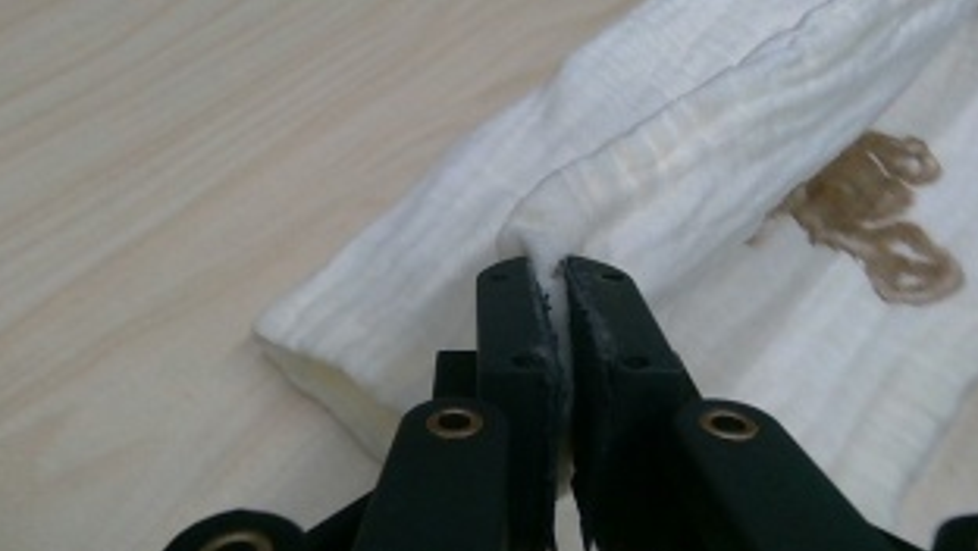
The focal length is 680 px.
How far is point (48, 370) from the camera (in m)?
0.165
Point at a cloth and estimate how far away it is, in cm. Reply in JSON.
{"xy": [813, 39], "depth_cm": 16.9}
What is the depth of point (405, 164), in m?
0.204
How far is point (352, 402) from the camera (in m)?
0.161
